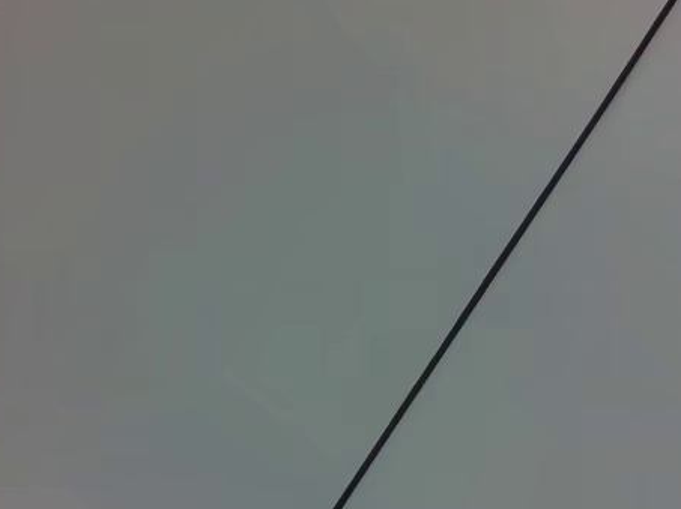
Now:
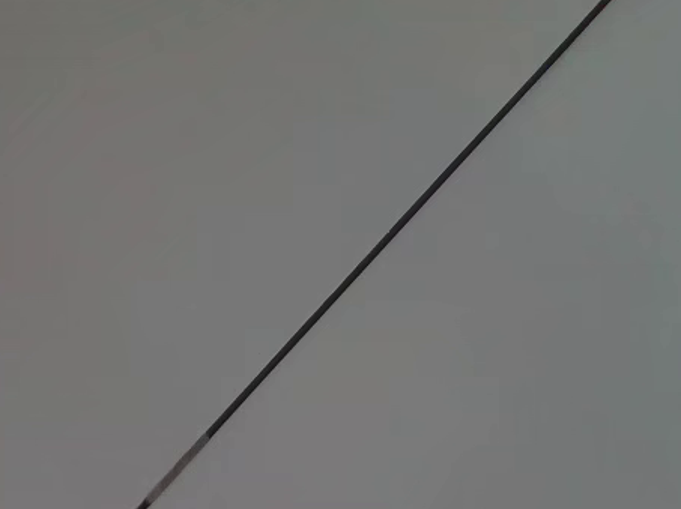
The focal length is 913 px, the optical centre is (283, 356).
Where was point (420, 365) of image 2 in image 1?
[534, 413]
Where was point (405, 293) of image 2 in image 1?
[507, 343]
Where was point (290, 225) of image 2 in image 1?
[380, 294]
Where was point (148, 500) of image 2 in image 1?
out of view
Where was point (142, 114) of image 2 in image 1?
[219, 212]
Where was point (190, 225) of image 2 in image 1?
[282, 311]
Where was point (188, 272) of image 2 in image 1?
[288, 357]
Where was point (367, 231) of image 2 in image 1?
[458, 287]
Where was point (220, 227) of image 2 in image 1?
[311, 308]
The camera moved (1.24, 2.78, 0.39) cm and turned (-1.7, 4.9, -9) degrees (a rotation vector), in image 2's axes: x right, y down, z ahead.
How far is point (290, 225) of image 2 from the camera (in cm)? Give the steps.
In image 1: (380, 294)
Lens distortion: small
Corrected for the turn = (380, 294) rotated by (1.7, -4.9, 9) degrees = (313, 277)
Parallax in y = 277 − 225 = 52 px
Pixels from centre = 277 − 356 = -79 px
Depth = (focal length × move down − pixels from centre × move ahead) / parallax = (913 × 2.78 − (-79) × 0.39) / 52 = (2538.14 − (-30.81)) / 52 = 2568.95 / 52 = 49.4 cm
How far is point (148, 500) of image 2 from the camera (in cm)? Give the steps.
In image 1: out of view, so can't triangulate
Depth ≈ 48.0 cm
